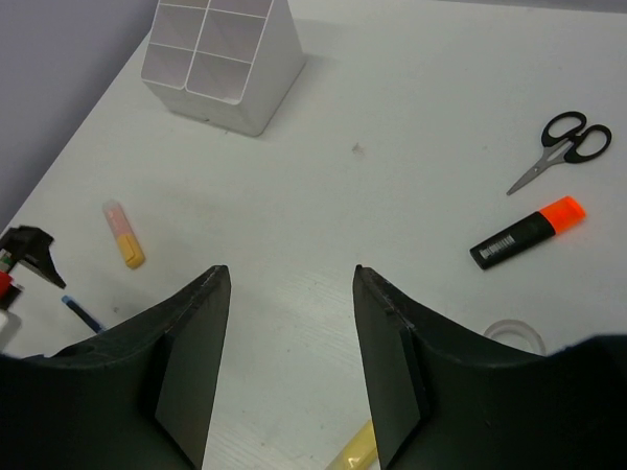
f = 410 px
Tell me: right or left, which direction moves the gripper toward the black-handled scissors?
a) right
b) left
a)
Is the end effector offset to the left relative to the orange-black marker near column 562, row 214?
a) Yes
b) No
a)
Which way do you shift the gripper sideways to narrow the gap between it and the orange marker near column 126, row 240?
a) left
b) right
a)
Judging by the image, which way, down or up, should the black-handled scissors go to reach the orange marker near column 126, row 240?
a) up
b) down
b)
